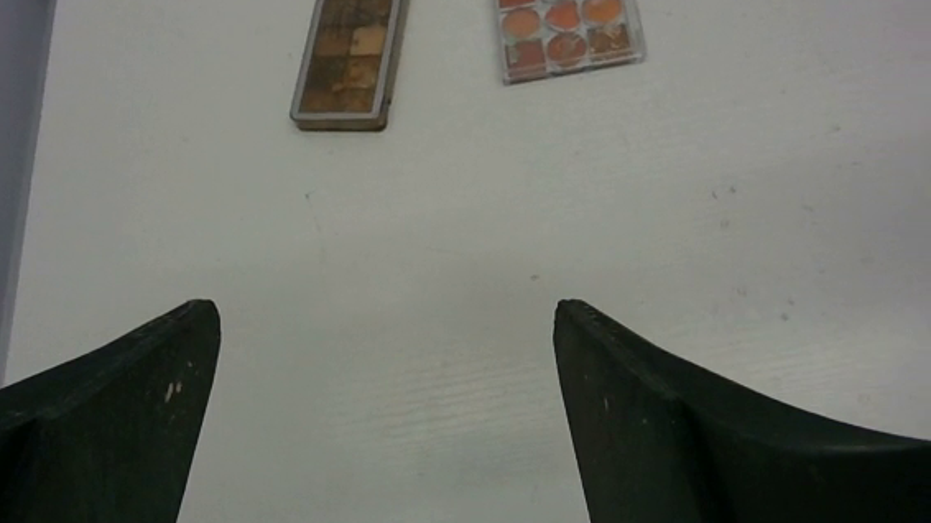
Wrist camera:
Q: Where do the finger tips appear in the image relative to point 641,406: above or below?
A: above
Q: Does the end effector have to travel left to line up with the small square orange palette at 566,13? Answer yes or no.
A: no
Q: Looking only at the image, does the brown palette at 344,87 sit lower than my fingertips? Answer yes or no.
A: no
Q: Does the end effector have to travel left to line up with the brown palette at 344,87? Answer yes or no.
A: yes
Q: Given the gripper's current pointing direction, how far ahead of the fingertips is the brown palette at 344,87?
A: approximately 19.7 centimeters
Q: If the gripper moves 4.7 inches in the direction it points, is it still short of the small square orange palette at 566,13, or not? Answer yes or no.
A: yes
